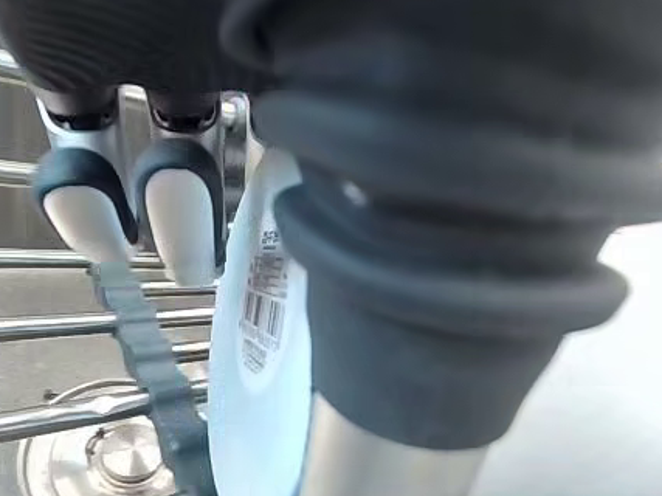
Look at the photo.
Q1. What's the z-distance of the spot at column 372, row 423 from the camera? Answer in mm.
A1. The spot at column 372, row 423 sits 69 millimeters from the camera.

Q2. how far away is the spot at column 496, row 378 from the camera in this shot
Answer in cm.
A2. From the lens, the spot at column 496, row 378 is about 6.7 centimeters away.

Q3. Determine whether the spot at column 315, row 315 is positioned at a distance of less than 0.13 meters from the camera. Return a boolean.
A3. true

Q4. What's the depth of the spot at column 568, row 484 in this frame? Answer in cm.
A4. The spot at column 568, row 484 has a depth from the camera of 10.0 centimeters.

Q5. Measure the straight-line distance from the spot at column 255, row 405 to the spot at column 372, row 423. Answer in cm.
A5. The direct distance between the spot at column 255, row 405 and the spot at column 372, row 423 works out to 3.8 centimeters.

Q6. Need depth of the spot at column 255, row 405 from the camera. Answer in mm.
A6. From the lens, the spot at column 255, row 405 is about 99 millimeters away.

